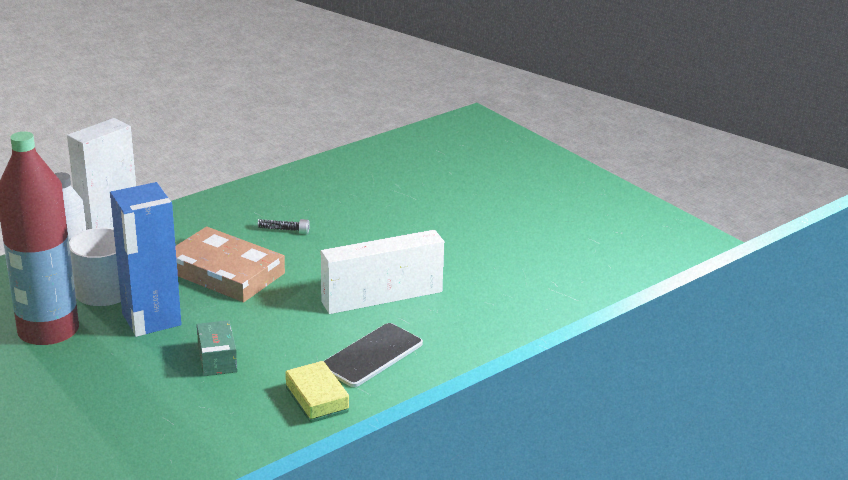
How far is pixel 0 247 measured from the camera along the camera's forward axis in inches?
134.50

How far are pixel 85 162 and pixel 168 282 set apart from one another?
29.3 centimetres

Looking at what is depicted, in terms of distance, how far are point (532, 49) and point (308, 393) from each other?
2823 mm

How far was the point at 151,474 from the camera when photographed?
168.7 centimetres

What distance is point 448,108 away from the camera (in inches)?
165.95

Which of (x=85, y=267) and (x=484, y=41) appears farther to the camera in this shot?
(x=484, y=41)

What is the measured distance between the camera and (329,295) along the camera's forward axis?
1992 millimetres

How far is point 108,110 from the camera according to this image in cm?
413.3

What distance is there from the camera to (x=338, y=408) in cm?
179.4

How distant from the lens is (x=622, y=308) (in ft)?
4.972

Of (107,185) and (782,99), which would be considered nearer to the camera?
(107,185)

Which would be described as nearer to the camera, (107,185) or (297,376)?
(297,376)

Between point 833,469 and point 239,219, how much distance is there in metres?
1.033

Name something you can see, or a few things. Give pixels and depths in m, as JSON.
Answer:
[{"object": "mug", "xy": [95, 267], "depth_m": 1.977}, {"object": "box", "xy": [227, 264], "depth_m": 2.059}]

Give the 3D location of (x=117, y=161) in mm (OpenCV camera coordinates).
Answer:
(-489, -125, 2138)

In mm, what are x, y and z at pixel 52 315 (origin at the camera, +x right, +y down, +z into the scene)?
(-527, 107, 1901)

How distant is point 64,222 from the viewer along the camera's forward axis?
6.118 feet

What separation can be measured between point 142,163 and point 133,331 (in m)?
1.955
